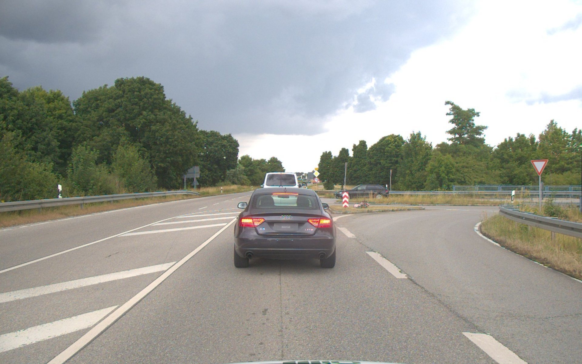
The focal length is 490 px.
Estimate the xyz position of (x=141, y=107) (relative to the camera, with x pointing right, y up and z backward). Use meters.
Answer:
(-15.80, 6.95, -50.18)

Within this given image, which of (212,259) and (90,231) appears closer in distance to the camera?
(212,259)

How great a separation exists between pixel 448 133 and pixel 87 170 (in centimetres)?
3961

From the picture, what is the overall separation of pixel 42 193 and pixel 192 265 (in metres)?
17.2

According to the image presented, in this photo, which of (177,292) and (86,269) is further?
(86,269)

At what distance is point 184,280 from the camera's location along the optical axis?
7686mm

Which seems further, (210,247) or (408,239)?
(408,239)

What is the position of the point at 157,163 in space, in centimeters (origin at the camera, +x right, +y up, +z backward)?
(-1377, 151, -4885)

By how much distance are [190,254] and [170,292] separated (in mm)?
3429

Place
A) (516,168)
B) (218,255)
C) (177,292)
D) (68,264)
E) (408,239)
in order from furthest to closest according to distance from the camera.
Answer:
(516,168)
(408,239)
(218,255)
(68,264)
(177,292)

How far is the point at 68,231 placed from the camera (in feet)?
48.4

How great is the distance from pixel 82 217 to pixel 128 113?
31068 mm

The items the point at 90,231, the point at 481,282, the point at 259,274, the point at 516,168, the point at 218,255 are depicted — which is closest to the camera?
the point at 481,282

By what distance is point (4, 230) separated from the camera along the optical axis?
595 inches

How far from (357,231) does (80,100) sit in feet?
164

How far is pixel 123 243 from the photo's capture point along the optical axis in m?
12.2

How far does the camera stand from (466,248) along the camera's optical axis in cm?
1176

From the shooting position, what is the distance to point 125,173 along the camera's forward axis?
36803 millimetres

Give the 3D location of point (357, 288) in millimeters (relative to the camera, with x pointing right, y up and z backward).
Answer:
(900, -1531, -7156)

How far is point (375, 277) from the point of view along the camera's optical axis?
7.92 metres

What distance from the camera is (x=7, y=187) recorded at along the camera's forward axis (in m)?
18.8

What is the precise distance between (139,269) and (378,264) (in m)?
4.36

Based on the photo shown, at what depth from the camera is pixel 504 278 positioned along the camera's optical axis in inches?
314
